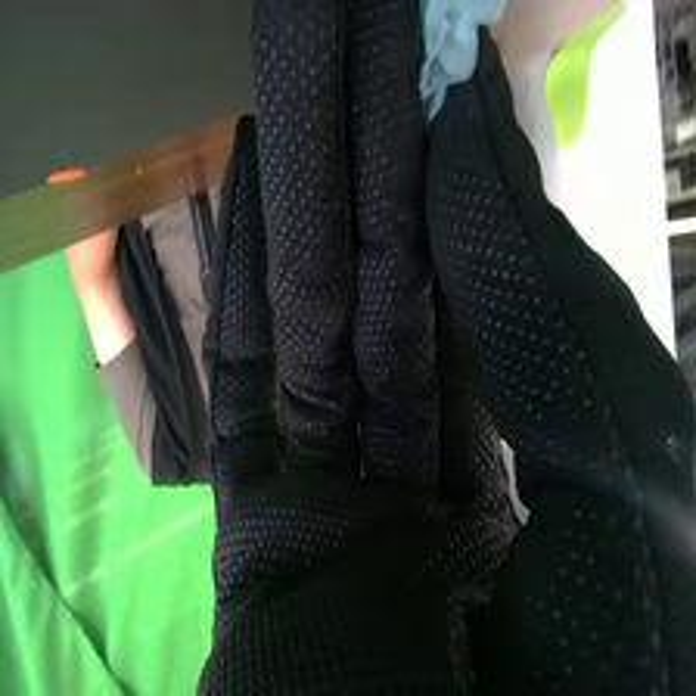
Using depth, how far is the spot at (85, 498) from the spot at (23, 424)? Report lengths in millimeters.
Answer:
About 211 millimeters
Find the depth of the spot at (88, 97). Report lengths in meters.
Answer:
About 0.141 meters
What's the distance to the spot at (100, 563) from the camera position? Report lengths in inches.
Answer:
About 45.8 inches
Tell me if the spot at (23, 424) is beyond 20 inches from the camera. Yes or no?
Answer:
Yes
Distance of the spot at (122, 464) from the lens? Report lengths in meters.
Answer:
About 1.163 meters
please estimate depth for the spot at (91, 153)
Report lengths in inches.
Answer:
About 7.0 inches
